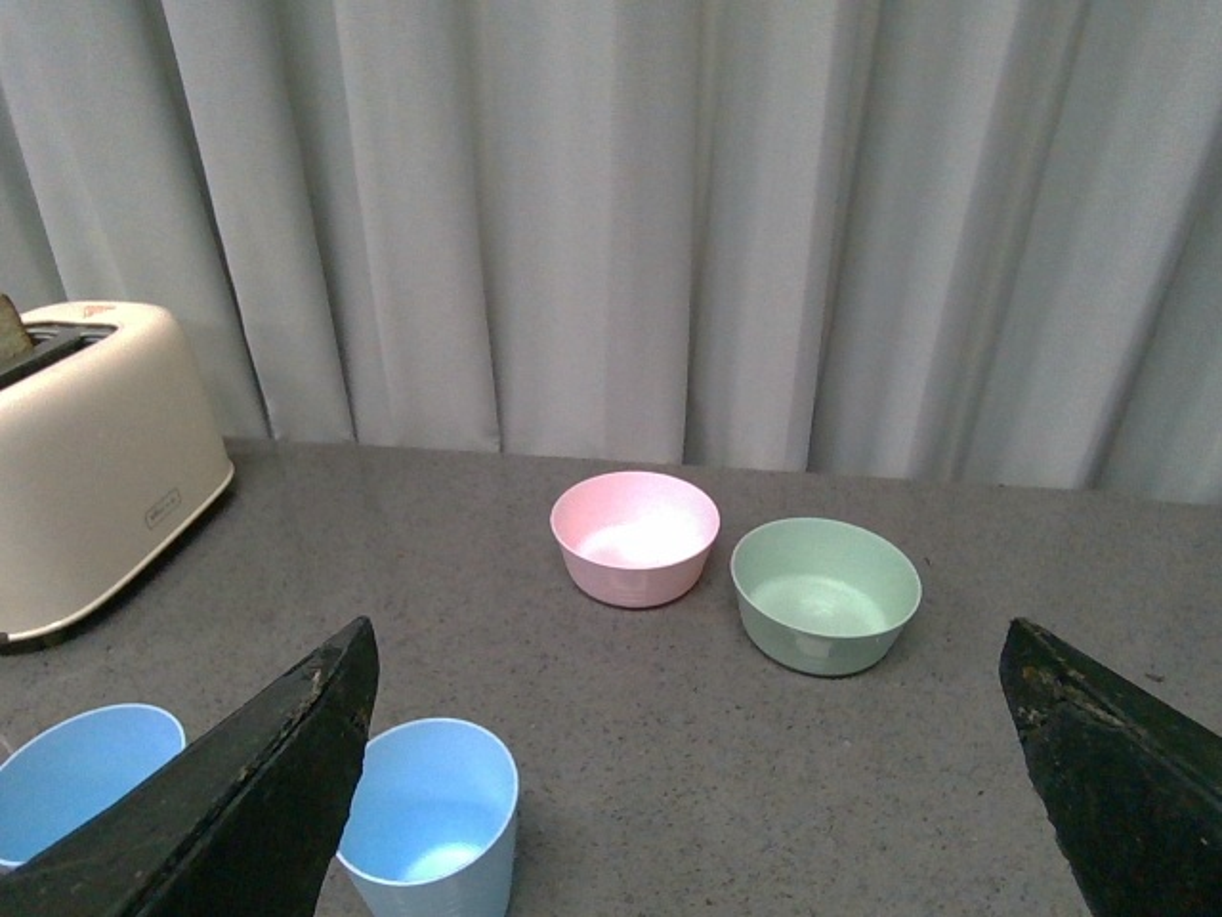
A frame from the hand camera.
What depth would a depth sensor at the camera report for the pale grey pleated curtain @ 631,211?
Maybe 57.3 centimetres.
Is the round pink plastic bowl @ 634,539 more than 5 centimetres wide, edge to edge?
yes
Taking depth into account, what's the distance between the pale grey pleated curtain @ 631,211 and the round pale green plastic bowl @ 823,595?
The distance is about 31.5 centimetres.
